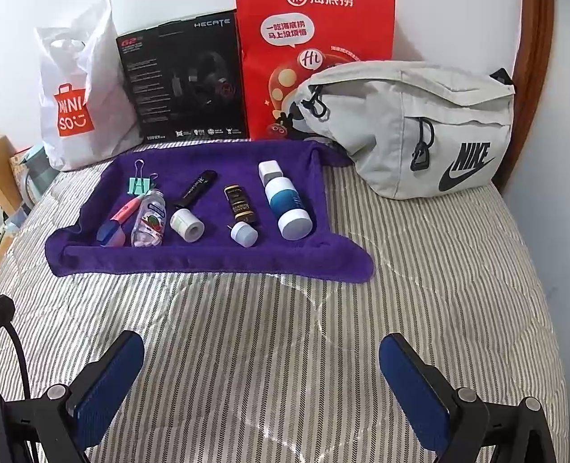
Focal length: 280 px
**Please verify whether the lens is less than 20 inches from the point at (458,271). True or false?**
True.

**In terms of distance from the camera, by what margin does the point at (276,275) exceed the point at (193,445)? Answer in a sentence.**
The extra depth of the point at (276,275) over the point at (193,445) is 4.7 inches.

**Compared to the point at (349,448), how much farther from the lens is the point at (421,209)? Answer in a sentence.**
The difference in camera distance, the point at (421,209) minus the point at (349,448), is 7.5 inches.

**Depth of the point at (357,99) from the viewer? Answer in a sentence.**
Seen from the camera, the point at (357,99) lies at a depth of 12.6 inches.

